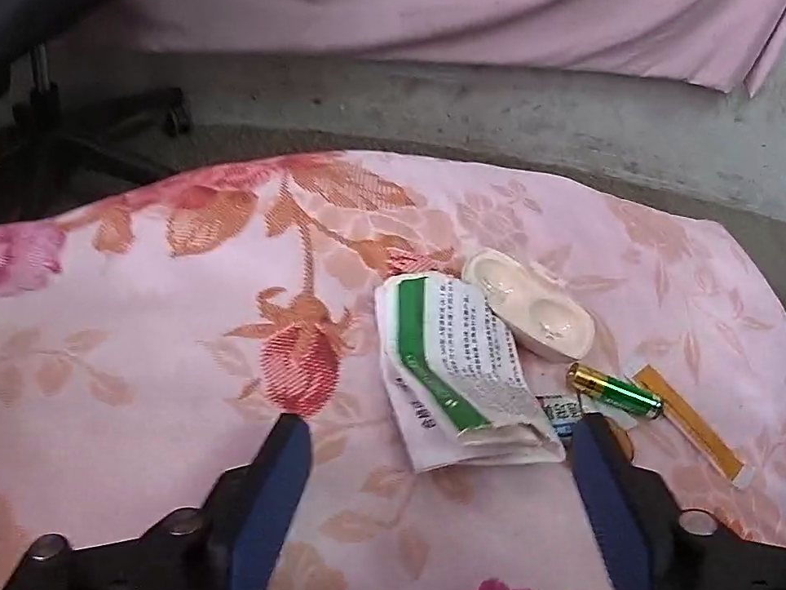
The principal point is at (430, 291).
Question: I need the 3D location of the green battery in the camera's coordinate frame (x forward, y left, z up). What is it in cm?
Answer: [18.3, -6.9, -3.8]

